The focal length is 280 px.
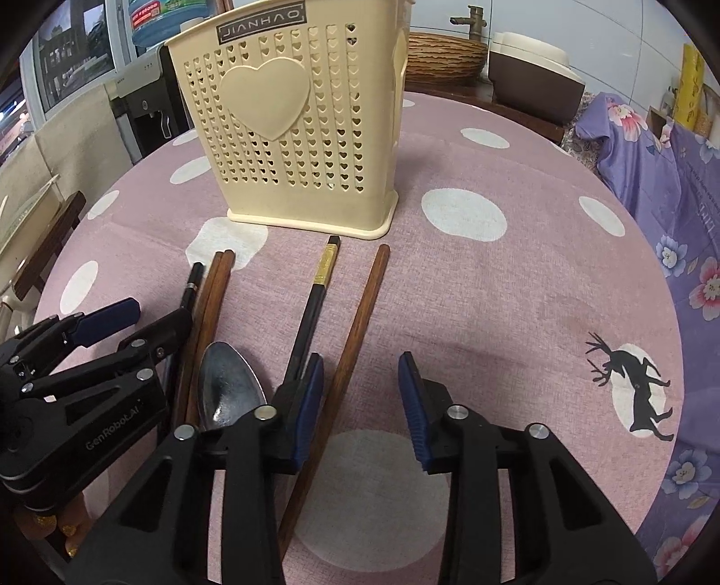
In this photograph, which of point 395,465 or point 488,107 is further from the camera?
point 488,107

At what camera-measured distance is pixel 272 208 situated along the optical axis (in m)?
0.187

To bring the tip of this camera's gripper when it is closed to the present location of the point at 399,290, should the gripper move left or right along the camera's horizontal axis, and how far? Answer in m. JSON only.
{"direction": "right", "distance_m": 0.021}

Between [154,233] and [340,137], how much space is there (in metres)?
0.201

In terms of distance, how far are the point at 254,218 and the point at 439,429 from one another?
0.189 meters

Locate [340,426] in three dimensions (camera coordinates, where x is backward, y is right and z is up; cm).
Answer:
(-11.3, -0.9, -6.1)

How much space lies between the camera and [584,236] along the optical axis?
189mm

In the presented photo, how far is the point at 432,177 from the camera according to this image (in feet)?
0.768

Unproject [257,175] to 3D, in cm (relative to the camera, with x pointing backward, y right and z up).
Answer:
(-16.6, -6.9, 7.7)

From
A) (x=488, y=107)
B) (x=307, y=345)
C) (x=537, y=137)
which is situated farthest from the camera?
(x=488, y=107)

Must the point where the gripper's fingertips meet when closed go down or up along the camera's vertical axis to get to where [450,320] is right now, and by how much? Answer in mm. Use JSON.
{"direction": "up", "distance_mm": 20}

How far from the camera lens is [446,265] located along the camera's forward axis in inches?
6.65

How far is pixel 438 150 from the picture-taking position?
10.70 inches

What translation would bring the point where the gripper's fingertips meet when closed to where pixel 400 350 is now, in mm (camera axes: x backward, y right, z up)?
(-7, 19, 6)

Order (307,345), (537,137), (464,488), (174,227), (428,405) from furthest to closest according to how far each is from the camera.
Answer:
(537,137) > (174,227) > (307,345) > (428,405) > (464,488)

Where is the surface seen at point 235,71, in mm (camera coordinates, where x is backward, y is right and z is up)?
(-102, -67, 117)

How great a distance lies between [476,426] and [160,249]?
0.249 m

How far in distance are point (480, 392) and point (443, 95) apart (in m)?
0.615

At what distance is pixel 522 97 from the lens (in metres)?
0.404

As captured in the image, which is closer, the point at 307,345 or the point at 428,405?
the point at 428,405

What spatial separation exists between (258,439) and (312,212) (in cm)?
15.0

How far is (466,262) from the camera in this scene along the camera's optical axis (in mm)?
170

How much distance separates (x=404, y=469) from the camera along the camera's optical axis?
100 mm

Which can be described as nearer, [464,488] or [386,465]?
[464,488]

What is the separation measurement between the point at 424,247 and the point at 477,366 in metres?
0.085

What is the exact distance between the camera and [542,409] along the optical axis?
0.361 feet

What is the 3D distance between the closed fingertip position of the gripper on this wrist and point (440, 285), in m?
0.068
